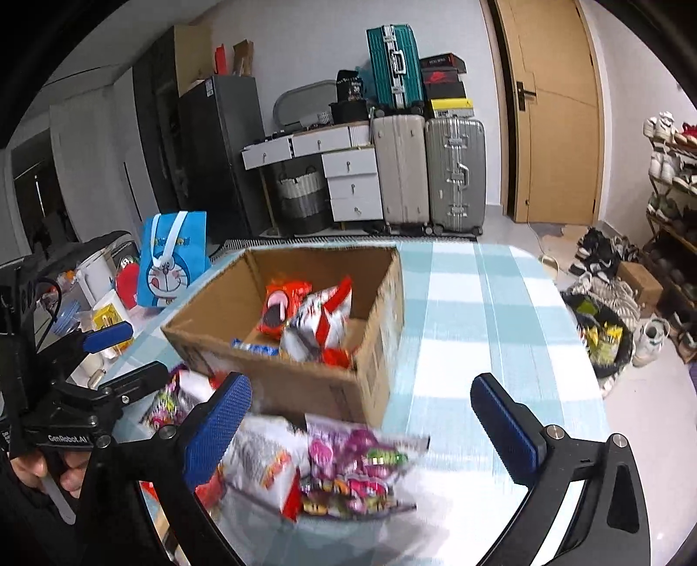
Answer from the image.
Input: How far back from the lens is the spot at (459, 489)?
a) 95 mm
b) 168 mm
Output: b
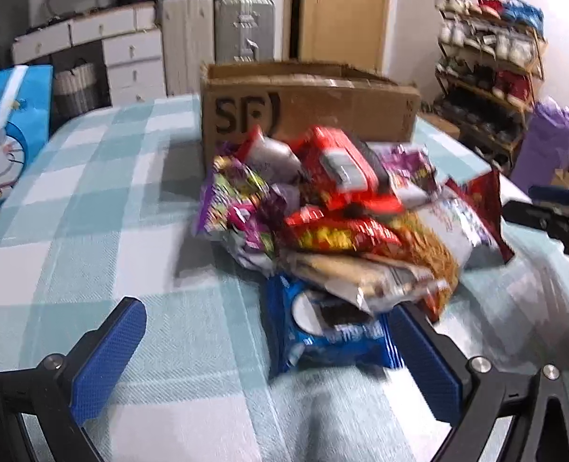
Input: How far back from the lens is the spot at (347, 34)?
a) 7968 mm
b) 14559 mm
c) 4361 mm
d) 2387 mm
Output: d
